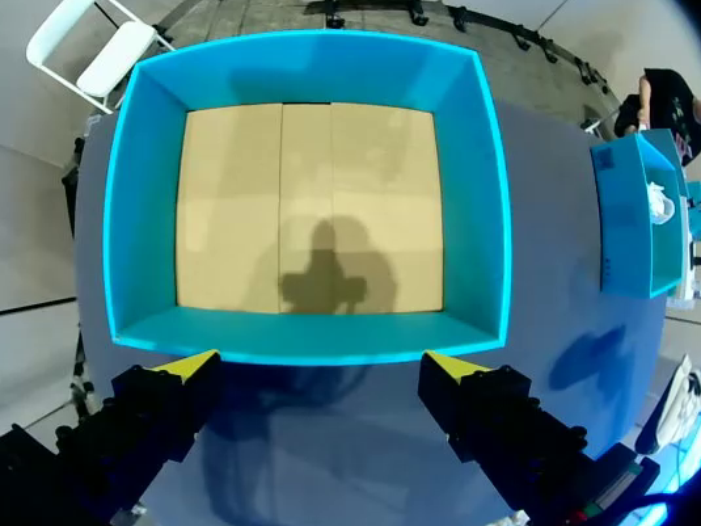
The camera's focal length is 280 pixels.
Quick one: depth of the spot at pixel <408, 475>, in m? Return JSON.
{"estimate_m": 0.37}
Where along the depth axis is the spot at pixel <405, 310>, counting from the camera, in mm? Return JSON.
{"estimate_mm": 351}
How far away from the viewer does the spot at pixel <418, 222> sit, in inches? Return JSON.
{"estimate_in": 14}
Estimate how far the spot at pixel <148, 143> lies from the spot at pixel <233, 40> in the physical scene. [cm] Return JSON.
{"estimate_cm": 15}
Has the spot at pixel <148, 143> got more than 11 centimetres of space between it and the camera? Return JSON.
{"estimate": true}
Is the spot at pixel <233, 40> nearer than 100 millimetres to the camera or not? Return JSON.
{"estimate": false}
